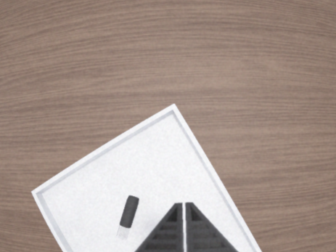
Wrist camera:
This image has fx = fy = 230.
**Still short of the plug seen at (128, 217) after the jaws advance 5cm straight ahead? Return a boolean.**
True

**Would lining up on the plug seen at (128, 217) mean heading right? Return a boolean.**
False

